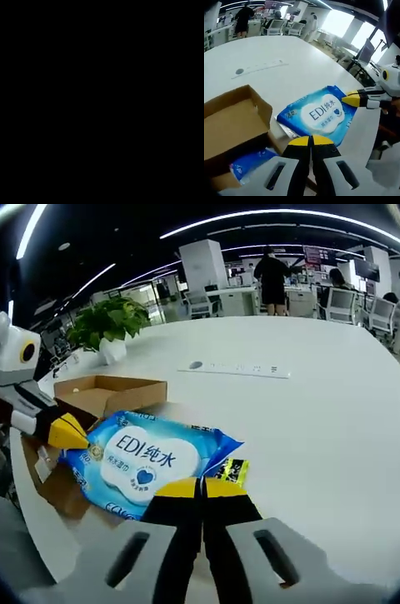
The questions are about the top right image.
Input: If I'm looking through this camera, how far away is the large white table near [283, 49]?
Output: 517 millimetres
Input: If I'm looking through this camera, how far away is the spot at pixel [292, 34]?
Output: 2391 millimetres
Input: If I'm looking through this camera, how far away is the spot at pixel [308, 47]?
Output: 691 millimetres
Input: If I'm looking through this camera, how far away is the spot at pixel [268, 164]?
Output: 48 millimetres
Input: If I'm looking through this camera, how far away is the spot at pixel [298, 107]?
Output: 158 millimetres
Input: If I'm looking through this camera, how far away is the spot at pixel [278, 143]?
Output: 111 millimetres
